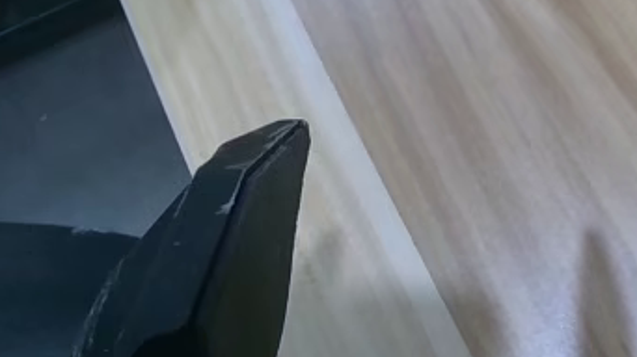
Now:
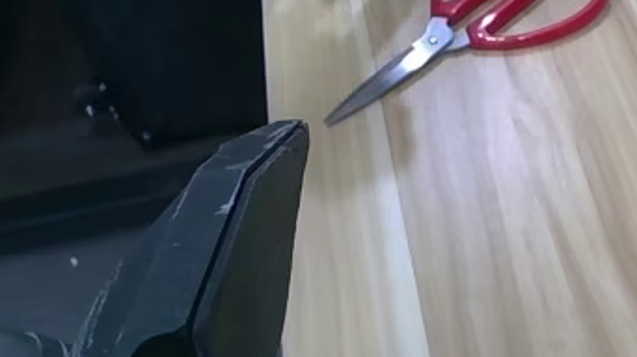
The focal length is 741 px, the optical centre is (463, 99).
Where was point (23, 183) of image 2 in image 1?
out of view
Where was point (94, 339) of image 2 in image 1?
on the gripper
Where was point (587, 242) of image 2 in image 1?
out of view
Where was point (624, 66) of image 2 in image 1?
out of view
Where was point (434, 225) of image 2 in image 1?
out of view
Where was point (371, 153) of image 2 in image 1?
out of view
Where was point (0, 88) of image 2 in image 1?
out of view
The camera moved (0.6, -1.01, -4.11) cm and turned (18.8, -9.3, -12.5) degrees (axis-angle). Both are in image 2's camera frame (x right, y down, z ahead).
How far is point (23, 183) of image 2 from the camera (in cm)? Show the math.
Same point in image 1: out of view, so can't triangulate
Estimated depth ≈ 105.1 cm
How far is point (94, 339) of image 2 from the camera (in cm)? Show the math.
Same point in image 1: it moves with the camera, so can't triangulate
Estimated depth ≈ 7.4 cm
